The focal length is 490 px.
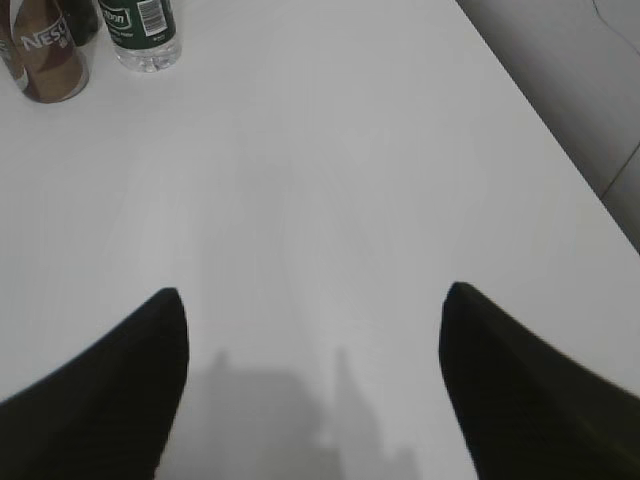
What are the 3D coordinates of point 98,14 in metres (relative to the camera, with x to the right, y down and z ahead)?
(-0.226, -0.209, 0.500)

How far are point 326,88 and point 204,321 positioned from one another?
24.4 centimetres

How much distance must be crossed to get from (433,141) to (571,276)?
0.494 ft

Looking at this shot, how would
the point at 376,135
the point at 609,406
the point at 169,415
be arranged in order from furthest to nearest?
the point at 376,135
the point at 169,415
the point at 609,406

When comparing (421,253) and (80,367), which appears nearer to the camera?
(80,367)

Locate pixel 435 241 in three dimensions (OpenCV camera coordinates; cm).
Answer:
(8.2, 1.4, 35.6)

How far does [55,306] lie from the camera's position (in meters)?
0.320

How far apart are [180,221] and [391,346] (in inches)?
6.90

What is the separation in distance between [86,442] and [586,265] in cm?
35.3

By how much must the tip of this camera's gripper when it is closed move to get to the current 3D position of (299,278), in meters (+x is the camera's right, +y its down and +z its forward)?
(-0.014, 0.013, 0.215)

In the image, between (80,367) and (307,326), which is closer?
(80,367)

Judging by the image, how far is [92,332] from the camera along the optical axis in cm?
31.0

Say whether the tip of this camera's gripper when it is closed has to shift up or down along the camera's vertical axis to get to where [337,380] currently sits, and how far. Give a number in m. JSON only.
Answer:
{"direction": "down", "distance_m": 0.070}

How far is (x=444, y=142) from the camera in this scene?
0.415 metres

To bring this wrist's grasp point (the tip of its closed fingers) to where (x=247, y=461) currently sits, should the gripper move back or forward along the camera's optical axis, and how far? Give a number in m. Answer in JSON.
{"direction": "forward", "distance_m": 0.149}

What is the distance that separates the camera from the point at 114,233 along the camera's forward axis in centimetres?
35.3

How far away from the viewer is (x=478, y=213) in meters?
0.372

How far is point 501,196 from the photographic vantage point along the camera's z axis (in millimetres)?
382

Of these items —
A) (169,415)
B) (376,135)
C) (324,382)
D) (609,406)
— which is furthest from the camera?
(376,135)

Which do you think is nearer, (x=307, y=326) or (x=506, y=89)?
(x=307, y=326)

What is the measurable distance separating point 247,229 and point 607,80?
0.347 meters

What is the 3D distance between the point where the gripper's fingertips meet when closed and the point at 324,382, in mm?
188

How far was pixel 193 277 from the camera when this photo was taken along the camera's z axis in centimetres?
33.4

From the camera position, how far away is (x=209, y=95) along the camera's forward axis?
442mm

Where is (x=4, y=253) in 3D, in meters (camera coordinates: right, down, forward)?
(-0.220, 0.022, 0.342)

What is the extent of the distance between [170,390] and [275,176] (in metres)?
0.290

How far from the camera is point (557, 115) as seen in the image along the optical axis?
1.675 feet
